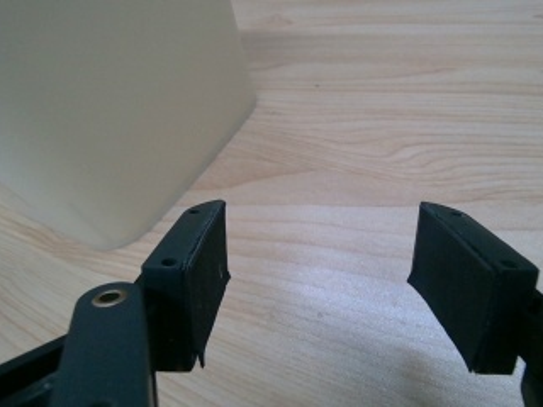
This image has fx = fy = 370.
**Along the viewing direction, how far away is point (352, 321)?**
13.5 cm.

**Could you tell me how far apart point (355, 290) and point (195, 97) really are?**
12.3 cm.

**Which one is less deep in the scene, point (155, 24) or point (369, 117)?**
Point (155, 24).

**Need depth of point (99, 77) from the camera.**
14.5 cm.

